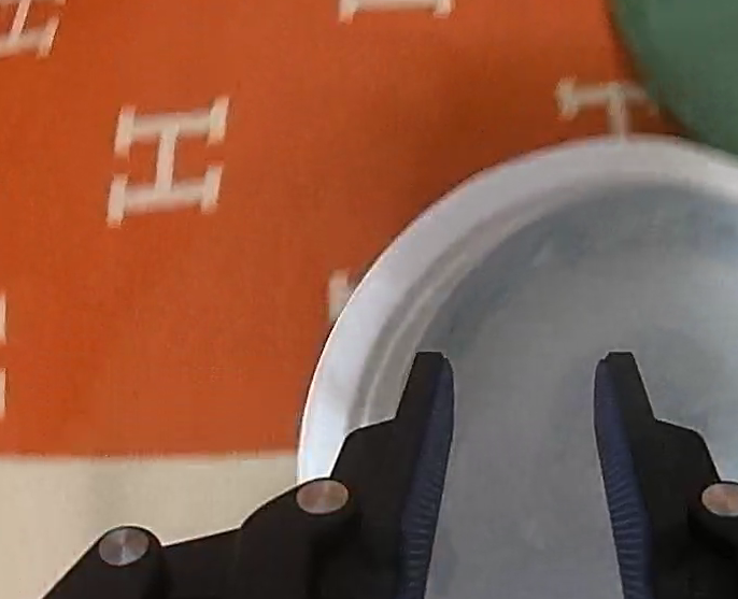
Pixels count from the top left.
In camera coordinates, the surface at (637, 17) has a depth of 9.2 inches.
Of the surface at (422, 346) and the surface at (307, 131), the one farther from the camera is the surface at (307, 131).
From the look of it, the surface at (556, 131) is 9.4 inches from the camera.
The surface at (454, 329) sits 8.3 inches from the camera.
Relative to the camera, the surface at (346, 379) sits at a depth of 7.9 inches.
The estimated depth of the surface at (193, 118) from the camera is 9.5 inches.
The surface at (422, 346) and the surface at (637, 17) sit about 6.3 inches from each other.
